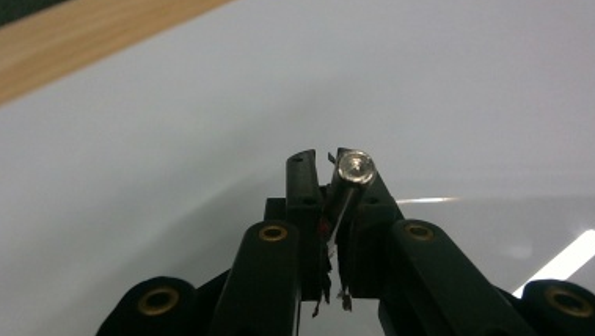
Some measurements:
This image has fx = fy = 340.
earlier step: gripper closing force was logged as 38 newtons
How far does pixel <54, 289> lie from the point of view of this shot? Don't use digits.
Five inches

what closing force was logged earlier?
38 newtons

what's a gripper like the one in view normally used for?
grabbing and holding things

What depth would a depth sensor at the camera report for the small metal pin seen at <350, 176>? Don't use digits.
Three inches

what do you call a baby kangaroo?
a joey

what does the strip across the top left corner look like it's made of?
light wood

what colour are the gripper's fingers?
black

depth of pixel <239, 146>
Don't use digits.
Seven inches

